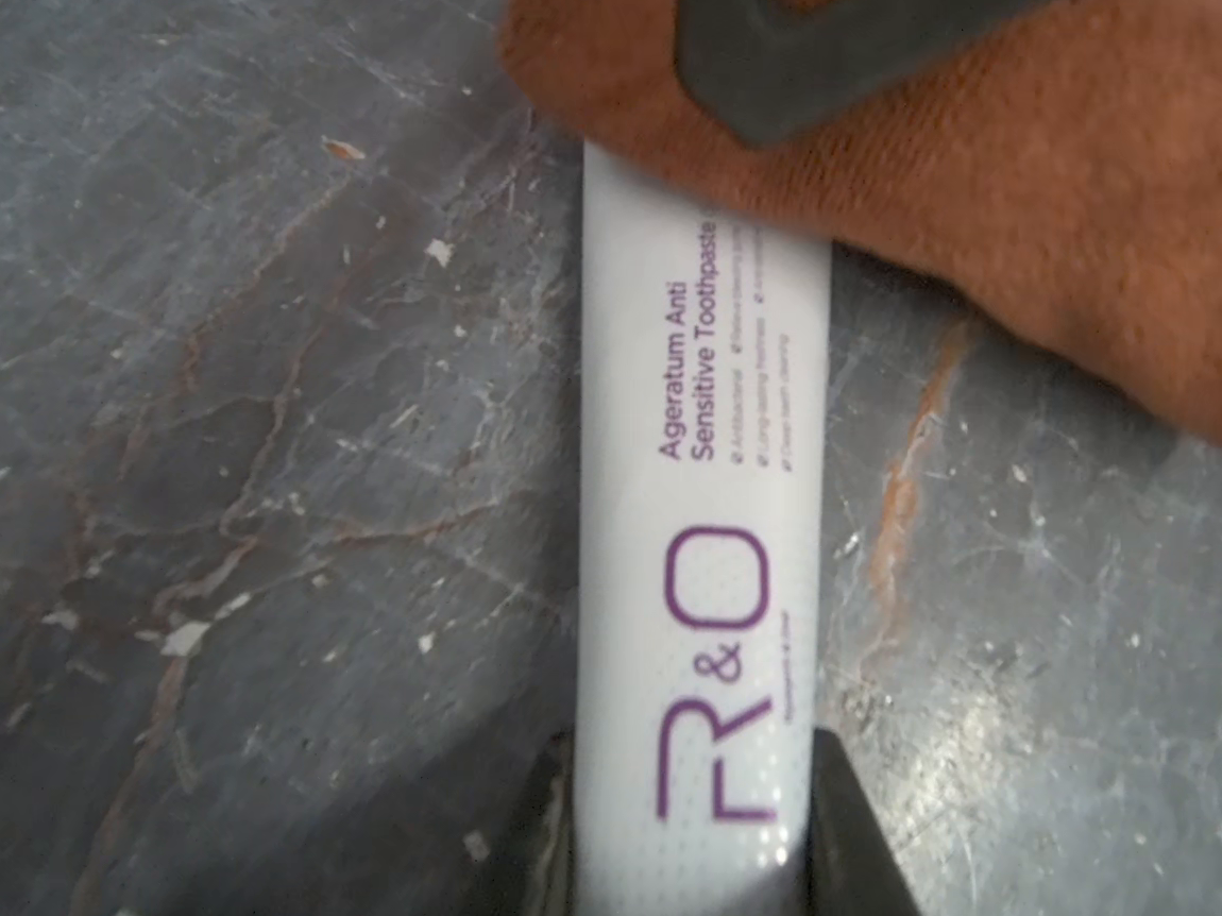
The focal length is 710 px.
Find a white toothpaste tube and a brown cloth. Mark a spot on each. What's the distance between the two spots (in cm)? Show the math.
White toothpaste tube: at (702, 389), depth ~ 8.9 cm
Brown cloth: at (1191, 221), depth ~ 8.3 cm
Difference in the image plane ~ 6.0 cm
Depth difference = 8.9 - 8.3 = 0.6 cm
Distance = sqrt(difference in the image plane**2 + depth difference**2) = sqrt(6.0**2 + 0.6**2) = 6.0 cm
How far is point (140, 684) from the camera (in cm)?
9.3
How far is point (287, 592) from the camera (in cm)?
9.9
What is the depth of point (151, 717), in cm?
9.2
